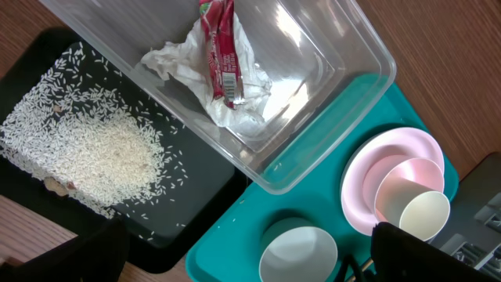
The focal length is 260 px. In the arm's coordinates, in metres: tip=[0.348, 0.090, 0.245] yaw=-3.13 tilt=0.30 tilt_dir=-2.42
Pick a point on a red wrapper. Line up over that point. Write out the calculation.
Red wrapper: pixel (221, 63)
Going straight down, the gripper lands at: (208, 123)
Offset right in the image ~ 0.015 m
Offset up in the image ~ 0.068 m
Image right, in the arm's axes = (cos(yaw), sin(yaw)) = (cos(-3.13), sin(-3.13)) = (-1.000, -0.012)
Image up, in the arm's axes = (-sin(yaw), cos(yaw)) = (0.012, -1.000)
Move = offset right * image right + offset up * image up = 0.015 * (-1.000, -0.012) + 0.068 * (0.012, -1.000) = (-0.014, -0.068) m
New position = tip + move = (0.348, 0.090) + (-0.014, -0.068) = (0.334, 0.022) m
Length of the move = sqrt((-0.014)**2 + (-0.068)**2) = 0.069 m
Already lined up (within 0.02 m)? 0.069 >= 0.02, so no
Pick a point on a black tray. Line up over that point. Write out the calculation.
Black tray: pixel (155, 254)
Going straight down, the gripper lands at: (208, 123)
Offset right in the image ~ -0.080 m
Offset up in the image ~ -0.193 m
Image right, in the arm's axes = (cos(yaw), sin(yaw)) = (cos(-3.13), sin(-3.13)) = (-1.000, -0.012)
Image up, in the arm's axes = (-sin(yaw), cos(yaw)) = (0.012, -1.000)
Move = offset right * image right + offset up * image up = -0.080 * (-1.000, -0.012) + (-0.193) * (0.012, -1.000) = (0.078, 0.194) m
New position = tip + move = (0.348, 0.090) + (0.078, 0.194) = (0.426, 0.284) m
Length of the move = sqrt(0.078**2 + 0.194**2) = 0.209 m
Already lined up (within 0.02 m)? 0.209 >= 0.02, so no
